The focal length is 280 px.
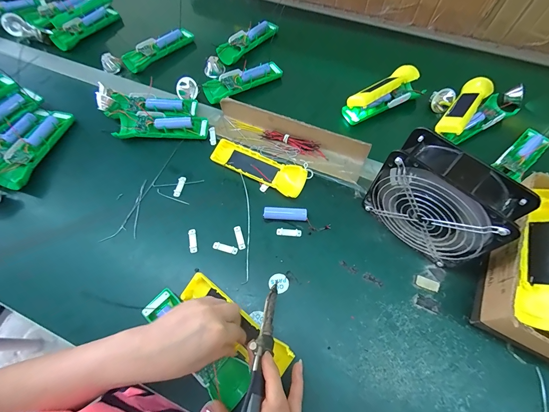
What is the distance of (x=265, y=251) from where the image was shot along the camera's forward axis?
0.418 meters

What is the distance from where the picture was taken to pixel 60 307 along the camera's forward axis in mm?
401

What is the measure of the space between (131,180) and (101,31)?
483 mm

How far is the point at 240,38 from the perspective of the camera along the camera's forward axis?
0.631 metres

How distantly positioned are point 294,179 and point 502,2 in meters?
0.604

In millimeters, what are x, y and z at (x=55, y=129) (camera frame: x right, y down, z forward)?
(-406, -141, 517)

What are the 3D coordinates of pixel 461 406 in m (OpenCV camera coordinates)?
(0.221, 0.237, 0.328)

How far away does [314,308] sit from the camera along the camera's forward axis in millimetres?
379

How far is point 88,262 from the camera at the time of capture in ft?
1.387

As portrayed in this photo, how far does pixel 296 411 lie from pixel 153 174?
0.407 meters

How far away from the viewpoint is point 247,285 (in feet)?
1.294

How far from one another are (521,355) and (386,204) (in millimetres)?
249

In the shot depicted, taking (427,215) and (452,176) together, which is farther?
(427,215)

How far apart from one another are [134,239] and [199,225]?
0.103 metres

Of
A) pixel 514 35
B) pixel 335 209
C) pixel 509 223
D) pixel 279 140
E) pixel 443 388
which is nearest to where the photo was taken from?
pixel 509 223

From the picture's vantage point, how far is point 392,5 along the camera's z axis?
0.667 meters

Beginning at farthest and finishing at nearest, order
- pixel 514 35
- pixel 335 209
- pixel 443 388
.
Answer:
pixel 514 35 → pixel 335 209 → pixel 443 388

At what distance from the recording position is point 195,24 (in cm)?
92.1

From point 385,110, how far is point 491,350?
426 mm

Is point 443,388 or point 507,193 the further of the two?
point 443,388

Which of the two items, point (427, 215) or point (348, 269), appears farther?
point (348, 269)

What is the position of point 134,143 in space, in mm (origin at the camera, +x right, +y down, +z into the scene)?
(-260, -116, 516)

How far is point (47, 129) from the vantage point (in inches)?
20.15
